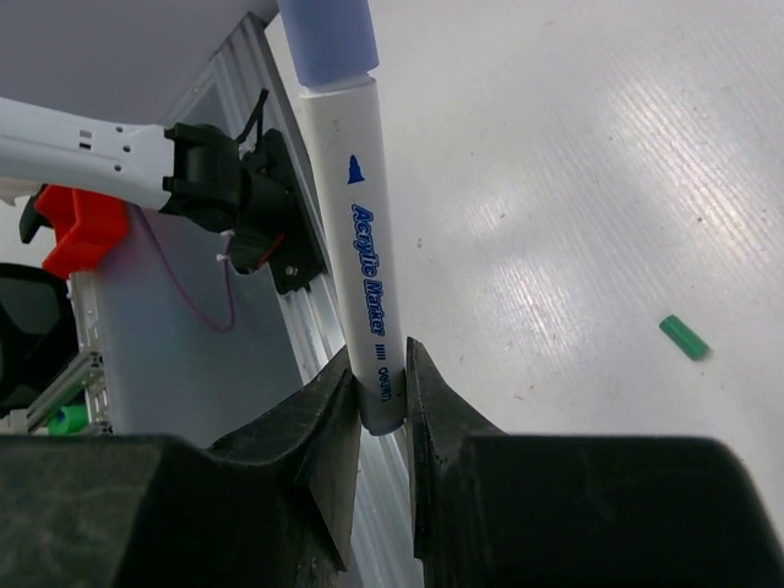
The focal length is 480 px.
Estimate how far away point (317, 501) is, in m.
0.069
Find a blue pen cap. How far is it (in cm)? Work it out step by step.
Position in the image: (327, 31)
Edge pixels: (290, 44), (373, 28)
Size in the image = sqrt((373 - 290)^2 + (44 - 28)^2) = 85 px
True size ≈ 1.3 cm
Distance = focal length * true size / size in the image = 480 * 1.3 / 85 = 7.3 cm
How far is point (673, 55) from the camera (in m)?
0.340
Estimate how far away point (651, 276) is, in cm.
33.3
